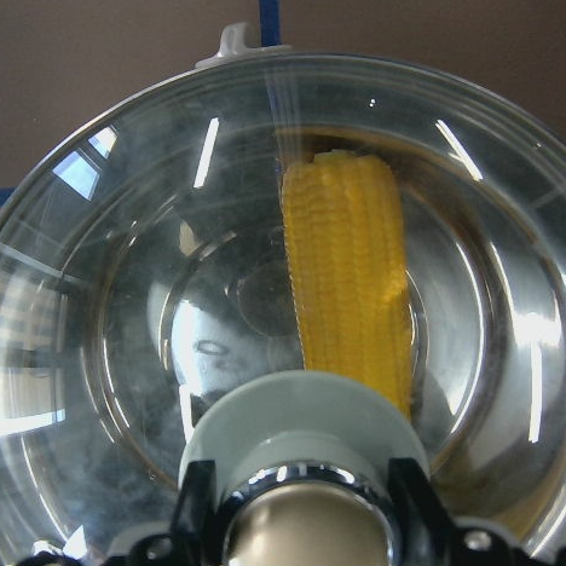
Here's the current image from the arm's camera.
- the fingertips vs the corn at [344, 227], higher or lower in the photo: Lower
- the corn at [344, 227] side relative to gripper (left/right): Right
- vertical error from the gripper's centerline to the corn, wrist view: Up by 75 mm
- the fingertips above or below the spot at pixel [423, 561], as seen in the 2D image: Above
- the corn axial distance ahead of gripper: 65 mm
